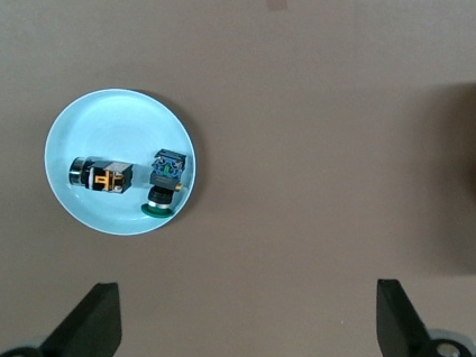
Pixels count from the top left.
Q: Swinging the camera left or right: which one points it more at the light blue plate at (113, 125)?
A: left
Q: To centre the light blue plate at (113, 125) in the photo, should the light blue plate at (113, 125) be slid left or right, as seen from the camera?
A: right
